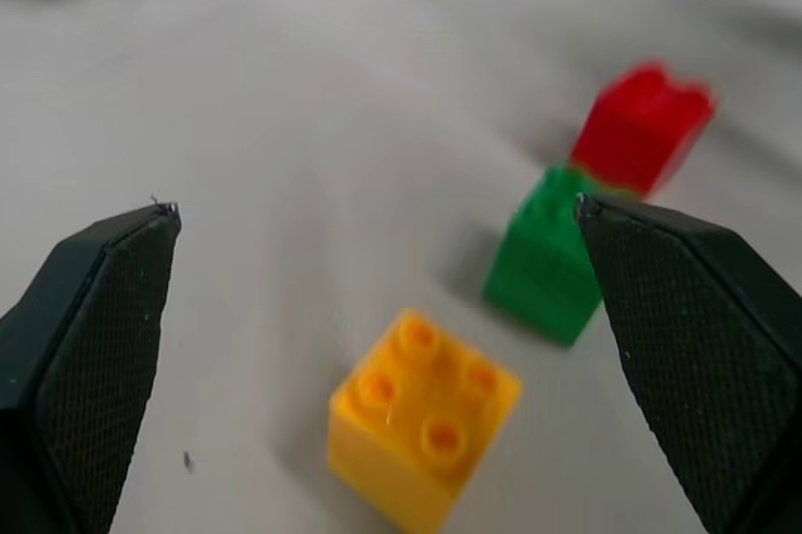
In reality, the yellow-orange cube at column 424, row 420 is 3 cm wide.
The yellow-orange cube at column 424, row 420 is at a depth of 11 cm.
